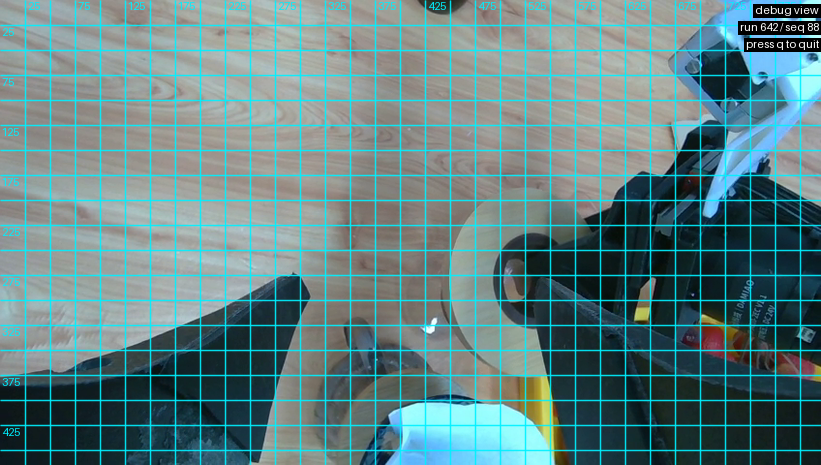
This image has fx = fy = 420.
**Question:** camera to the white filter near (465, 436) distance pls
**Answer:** about 20.2 centimeters

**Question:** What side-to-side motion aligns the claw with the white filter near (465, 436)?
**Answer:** right by 2.4 centimeters

